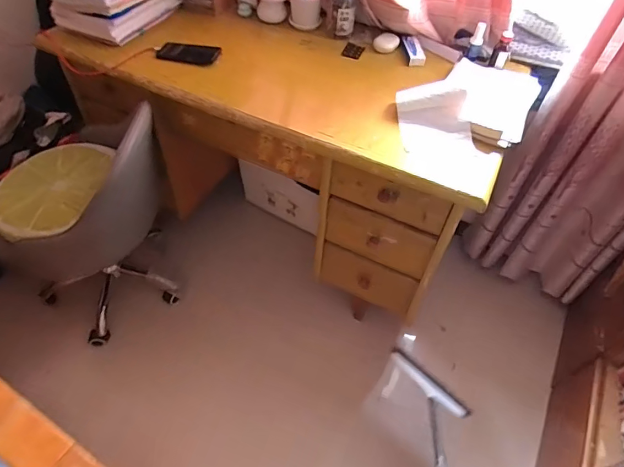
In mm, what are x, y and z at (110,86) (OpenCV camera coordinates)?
(-591, -434, 1234)

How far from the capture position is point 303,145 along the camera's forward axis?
1.002 m

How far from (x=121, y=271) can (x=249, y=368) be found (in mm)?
590

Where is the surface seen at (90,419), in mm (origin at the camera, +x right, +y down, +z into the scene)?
(-737, 617, 1438)

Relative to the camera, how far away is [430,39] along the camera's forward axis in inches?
47.46

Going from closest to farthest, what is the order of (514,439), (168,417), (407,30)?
(407,30) < (514,439) < (168,417)

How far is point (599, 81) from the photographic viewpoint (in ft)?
3.511

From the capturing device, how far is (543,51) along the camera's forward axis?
1.184m

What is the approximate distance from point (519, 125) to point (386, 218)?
0.379 metres

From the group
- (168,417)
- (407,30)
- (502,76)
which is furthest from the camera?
(168,417)

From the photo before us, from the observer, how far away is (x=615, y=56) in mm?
1018

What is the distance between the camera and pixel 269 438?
154.9 cm

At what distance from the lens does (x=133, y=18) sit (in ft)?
3.957

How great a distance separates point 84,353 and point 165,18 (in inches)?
44.73

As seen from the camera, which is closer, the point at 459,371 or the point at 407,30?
the point at 407,30

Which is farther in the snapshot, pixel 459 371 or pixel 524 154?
pixel 459 371

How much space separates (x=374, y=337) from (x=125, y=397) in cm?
89.7

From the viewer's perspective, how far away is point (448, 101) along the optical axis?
3.259 feet

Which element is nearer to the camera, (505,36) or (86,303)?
(505,36)

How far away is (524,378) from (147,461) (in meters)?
1.306

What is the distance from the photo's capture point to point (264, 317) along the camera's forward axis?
1.707 meters

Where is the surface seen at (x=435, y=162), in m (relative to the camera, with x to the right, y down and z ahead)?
(0.275, -0.159, 0.952)

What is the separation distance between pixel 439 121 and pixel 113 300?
1.207m
